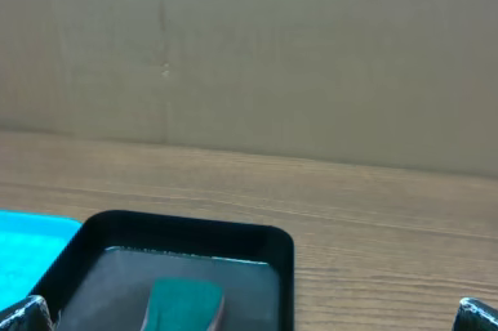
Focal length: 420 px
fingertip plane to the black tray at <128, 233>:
26 centimeters
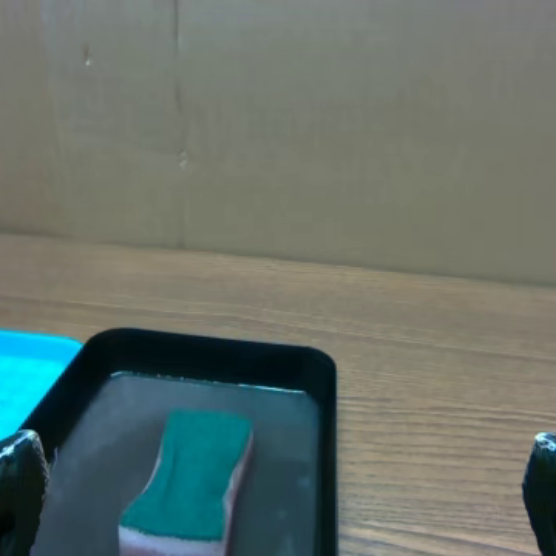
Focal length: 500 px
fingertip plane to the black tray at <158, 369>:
26 centimeters
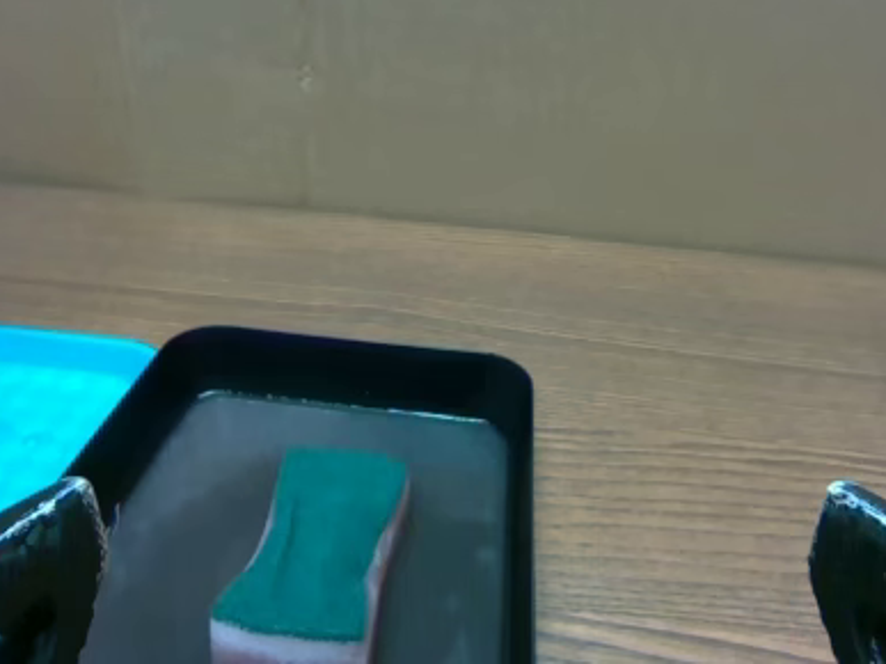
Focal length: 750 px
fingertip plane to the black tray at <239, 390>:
26 centimeters
